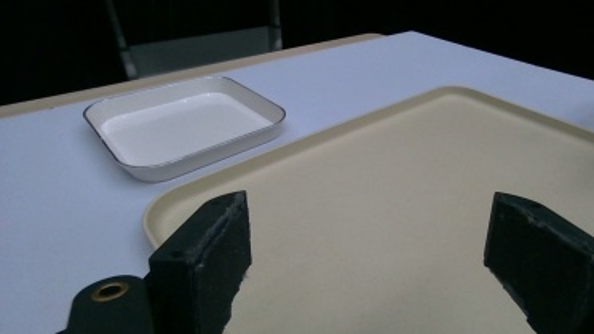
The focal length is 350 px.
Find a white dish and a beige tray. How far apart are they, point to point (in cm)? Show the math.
White dish: pixel (173, 127), depth ≈ 33.8 cm
Beige tray: pixel (372, 302), depth ≈ 19.1 cm
Offset in the image plane ≈ 21.9 cm
Depth offset = 33.8 - 19.1 = 14.7 cm
Total distance = √(offset in the image plane² + depth offset²) = √(21.9² + 14.7²) = 26.4 cm
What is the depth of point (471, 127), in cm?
36.0
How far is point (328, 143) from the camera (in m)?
0.318
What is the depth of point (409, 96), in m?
0.421
